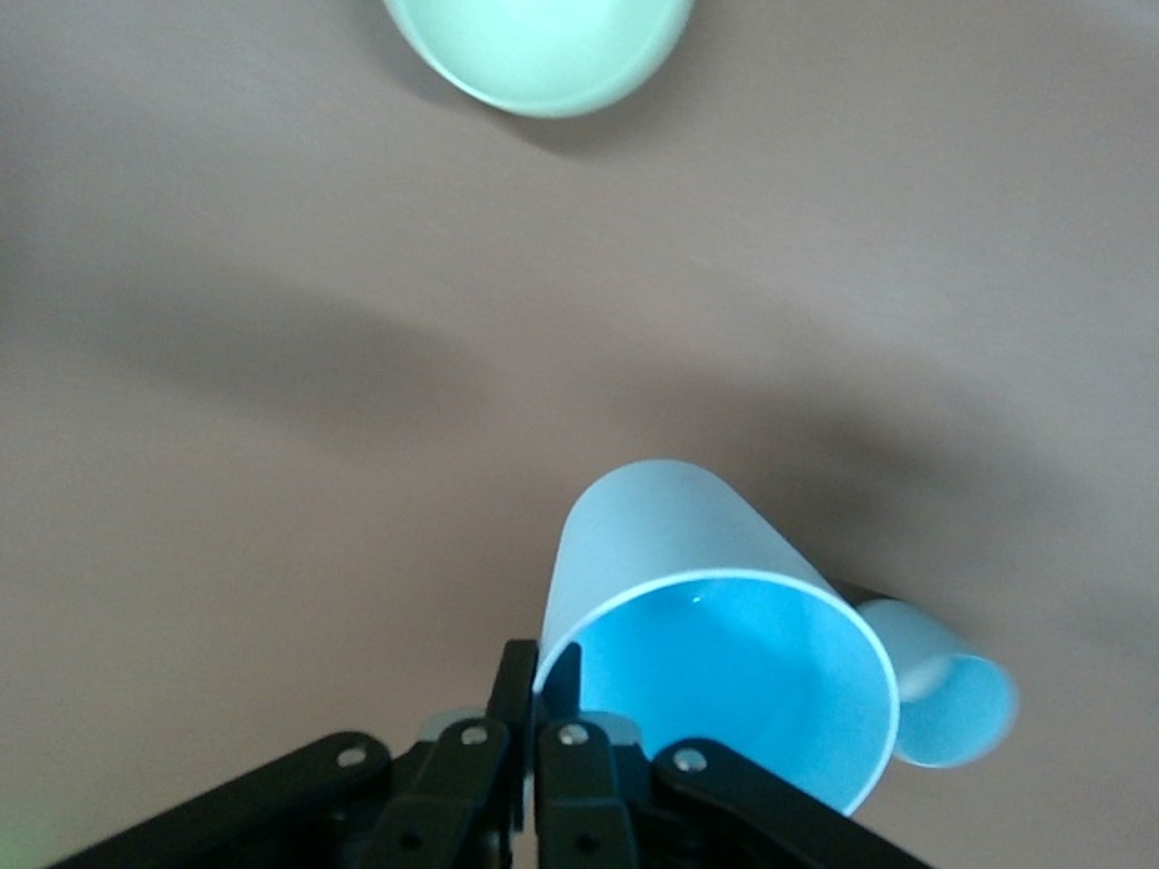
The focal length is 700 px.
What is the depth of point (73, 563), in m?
0.416
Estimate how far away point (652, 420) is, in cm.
41.8
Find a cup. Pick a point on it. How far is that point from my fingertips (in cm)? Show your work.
Where the fingertips would meet: at (541, 707), depth ≈ 16.4 cm
Cup: at (960, 697), depth ≈ 43.5 cm
Ahead = object depth - fingertip depth = 43.5 - 16.4 = 27.1 cm
Right of the fingertips ≈ 24.5 cm
Down from the fingertips ≈ 9.7 cm
Distance = √(ahead² + right² + down²) = √(27.1² + 24.5² + 9.7²) = 37.8 cm
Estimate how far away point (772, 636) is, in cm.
19.4
